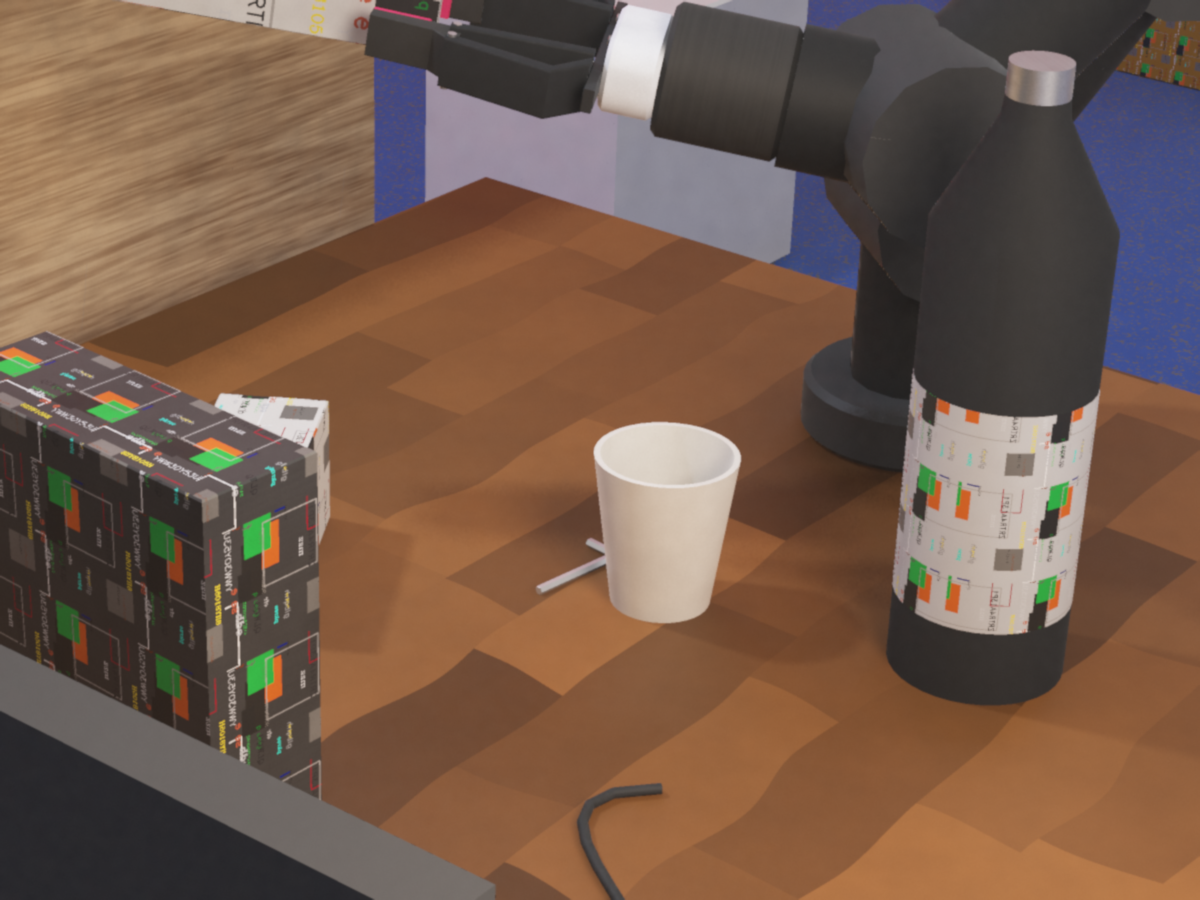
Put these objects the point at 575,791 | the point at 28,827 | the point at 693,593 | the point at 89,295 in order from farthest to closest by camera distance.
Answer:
the point at 89,295, the point at 693,593, the point at 575,791, the point at 28,827

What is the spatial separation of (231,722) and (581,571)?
36.2 cm

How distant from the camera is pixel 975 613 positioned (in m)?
1.262

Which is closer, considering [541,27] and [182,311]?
[541,27]

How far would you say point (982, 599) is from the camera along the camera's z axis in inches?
49.55

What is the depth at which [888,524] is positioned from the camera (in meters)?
1.450

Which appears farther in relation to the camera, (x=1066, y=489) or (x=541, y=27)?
(x=541, y=27)

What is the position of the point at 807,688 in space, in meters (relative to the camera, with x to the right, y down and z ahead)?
(0.101, 0.116, 1.293)

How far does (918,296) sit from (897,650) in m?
0.244

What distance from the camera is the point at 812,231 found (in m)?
3.500

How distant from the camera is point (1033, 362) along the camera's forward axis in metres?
1.203

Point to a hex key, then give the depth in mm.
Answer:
(576, 571), 1381 mm

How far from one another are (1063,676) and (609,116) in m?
1.786

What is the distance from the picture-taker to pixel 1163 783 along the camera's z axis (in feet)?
4.029

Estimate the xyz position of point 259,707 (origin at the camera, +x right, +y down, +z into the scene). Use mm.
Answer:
(-136, 103, 1061)

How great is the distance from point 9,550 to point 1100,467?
2.240 feet

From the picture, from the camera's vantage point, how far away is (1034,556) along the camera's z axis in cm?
125.1

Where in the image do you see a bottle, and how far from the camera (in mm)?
(1003, 403), 1213 mm

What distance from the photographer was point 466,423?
5.067ft
